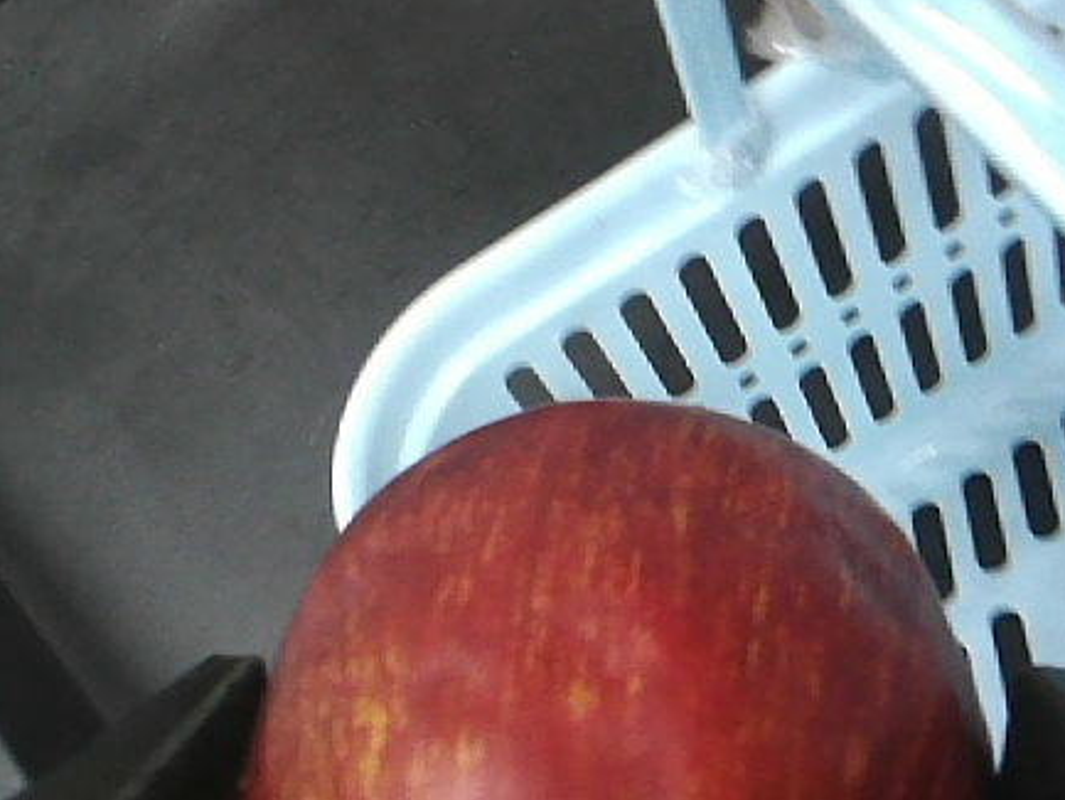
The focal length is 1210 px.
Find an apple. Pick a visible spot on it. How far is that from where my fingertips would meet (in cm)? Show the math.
Where the fingertips would meet: pixel (650, 745), depth: about 12.0 cm
Apple: pixel (616, 786), depth: about 8.6 cm
Forward = object depth - fingertip depth = 8.6 - 12.0 = -3.4 cm
Right of the fingertips: about -0.2 cm
Down from the fingertips: about -0.6 cm
Distance = sqrt(forward^2 + right^2 + down^2) = sqrt((-3.4)^2 + (-0.2)^2 + (-0.6)^2) = 3.5 cm
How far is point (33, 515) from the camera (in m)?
0.483
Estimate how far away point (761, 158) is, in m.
0.258
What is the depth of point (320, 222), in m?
0.519
